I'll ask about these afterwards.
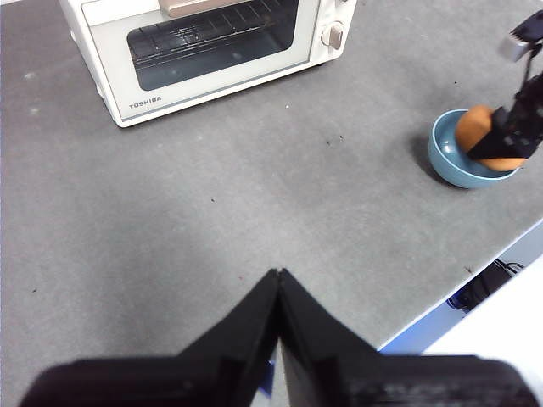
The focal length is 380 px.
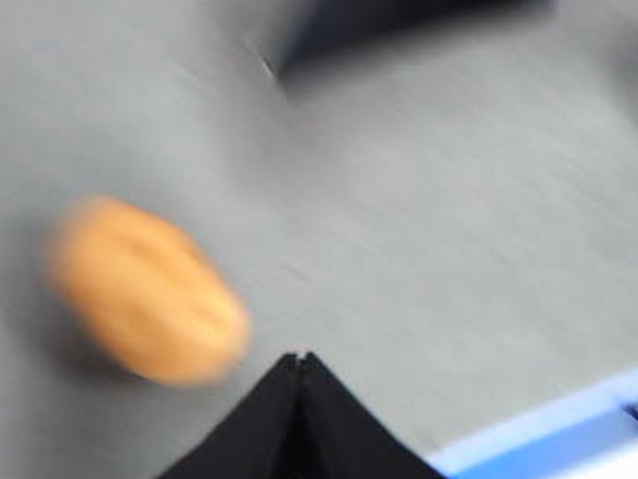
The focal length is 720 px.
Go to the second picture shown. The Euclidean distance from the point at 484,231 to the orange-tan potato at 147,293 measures 20.6 centimeters.
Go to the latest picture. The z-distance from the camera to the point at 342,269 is 39.1 centimeters.
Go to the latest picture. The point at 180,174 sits 39.8 centimeters from the camera.
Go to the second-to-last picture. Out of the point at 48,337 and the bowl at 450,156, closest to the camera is the point at 48,337.
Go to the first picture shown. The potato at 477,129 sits 49.3 centimeters from the camera.
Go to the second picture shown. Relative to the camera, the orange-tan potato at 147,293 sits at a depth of 30.3 centimeters.
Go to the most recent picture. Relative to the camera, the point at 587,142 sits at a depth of 46.4 centimeters.
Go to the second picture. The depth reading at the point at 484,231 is 41.9 centimeters.
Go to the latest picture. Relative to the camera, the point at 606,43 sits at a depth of 50.6 centimeters.
